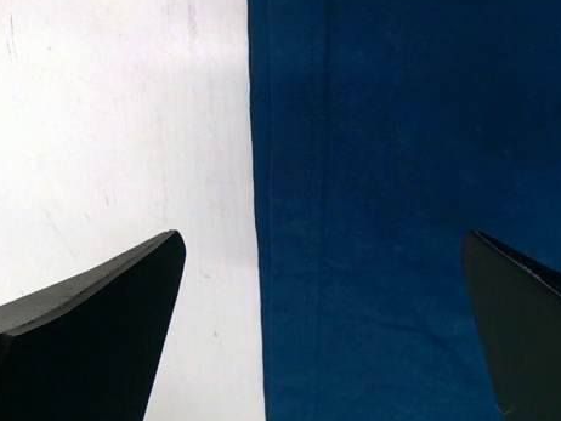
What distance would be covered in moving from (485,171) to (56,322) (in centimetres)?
15.0

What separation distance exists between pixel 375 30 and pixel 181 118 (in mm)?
104

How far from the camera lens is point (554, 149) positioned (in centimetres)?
16.1

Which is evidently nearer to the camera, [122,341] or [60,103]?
[122,341]

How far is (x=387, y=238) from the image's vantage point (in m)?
0.201

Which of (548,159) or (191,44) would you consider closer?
(548,159)

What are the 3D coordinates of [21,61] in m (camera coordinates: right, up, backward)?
(-0.145, 0.084, -0.277)

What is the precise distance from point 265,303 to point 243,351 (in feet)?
0.109

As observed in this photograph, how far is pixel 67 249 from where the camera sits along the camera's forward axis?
11.73 inches

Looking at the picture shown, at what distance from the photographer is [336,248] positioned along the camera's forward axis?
21.3 centimetres

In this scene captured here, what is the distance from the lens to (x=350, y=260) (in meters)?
0.212

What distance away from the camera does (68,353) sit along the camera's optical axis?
0.295 ft

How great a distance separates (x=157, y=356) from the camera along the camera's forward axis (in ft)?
0.439

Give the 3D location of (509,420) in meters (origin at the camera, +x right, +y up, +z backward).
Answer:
(0.055, -0.050, -0.111)

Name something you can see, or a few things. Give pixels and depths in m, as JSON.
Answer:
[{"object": "shirt", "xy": [469, 131], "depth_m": 0.174}]

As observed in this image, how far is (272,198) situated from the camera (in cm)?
22.2

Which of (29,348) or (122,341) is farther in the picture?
(122,341)

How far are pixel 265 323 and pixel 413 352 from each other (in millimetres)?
75
